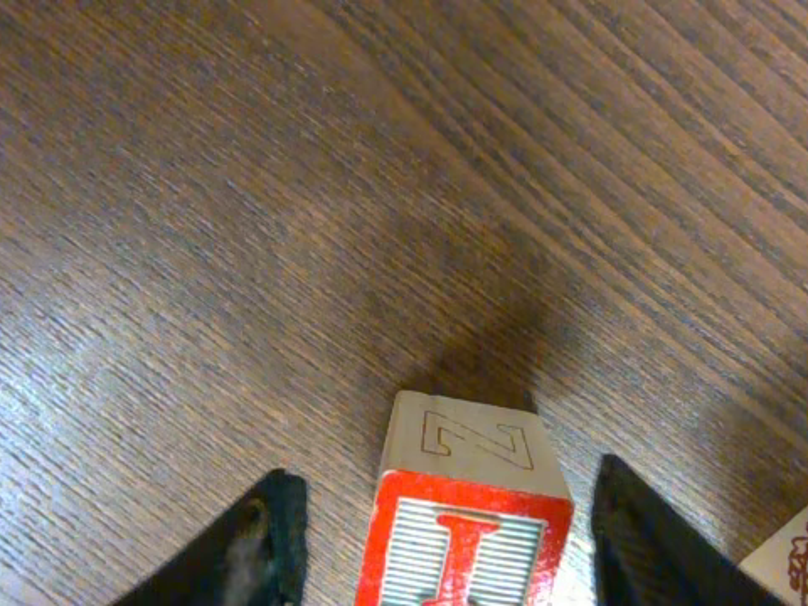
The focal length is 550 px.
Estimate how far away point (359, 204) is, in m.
0.104
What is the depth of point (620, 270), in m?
0.105
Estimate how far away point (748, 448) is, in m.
0.112
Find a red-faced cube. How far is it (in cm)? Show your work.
Location: (472, 512)
Opposite edges: (376, 496), (568, 531)
Apparent size = √((568 − 376)² + (531 − 496)²) = 195 px
Actual size ≈ 2.9 cm
Depth = focal length × actual size / apparent size = 550 × 2.9 / 195 = 8.2 cm
